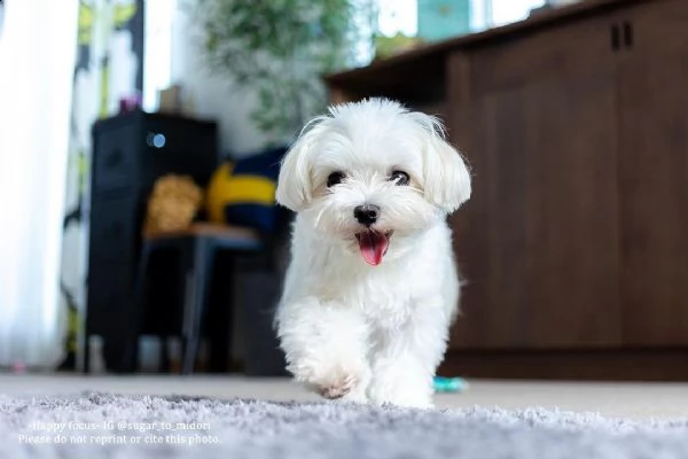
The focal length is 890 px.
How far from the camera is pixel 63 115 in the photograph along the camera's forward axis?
4.30 metres

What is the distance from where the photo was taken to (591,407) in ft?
5.54

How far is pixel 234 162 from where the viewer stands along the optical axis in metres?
3.84

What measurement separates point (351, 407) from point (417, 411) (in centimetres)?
10

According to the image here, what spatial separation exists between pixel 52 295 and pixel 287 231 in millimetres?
1280

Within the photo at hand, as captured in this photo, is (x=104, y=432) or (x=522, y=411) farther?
(x=522, y=411)

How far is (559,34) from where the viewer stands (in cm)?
284

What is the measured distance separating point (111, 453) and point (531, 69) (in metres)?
2.35

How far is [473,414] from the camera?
4.14ft

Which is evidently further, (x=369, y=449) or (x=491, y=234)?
(x=491, y=234)

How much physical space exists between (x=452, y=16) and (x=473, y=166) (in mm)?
976

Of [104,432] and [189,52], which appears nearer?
[104,432]

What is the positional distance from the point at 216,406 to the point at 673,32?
185 cm

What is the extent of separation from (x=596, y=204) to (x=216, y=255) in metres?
1.80

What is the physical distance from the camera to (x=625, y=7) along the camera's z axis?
8.78 ft

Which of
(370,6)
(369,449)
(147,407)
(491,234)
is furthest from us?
(370,6)

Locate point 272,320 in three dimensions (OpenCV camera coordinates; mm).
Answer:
(-264, 336, 3289)

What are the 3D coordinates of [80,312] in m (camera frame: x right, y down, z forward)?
(-1.28, 0.40, 4.34)

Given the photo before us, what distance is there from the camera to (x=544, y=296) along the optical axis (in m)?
2.83

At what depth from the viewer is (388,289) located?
1663 millimetres

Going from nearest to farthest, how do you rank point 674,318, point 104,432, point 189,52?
point 104,432, point 674,318, point 189,52

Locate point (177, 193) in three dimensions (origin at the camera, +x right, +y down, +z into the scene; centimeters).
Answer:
(-70, -15, 373)

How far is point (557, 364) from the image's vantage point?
2885 mm
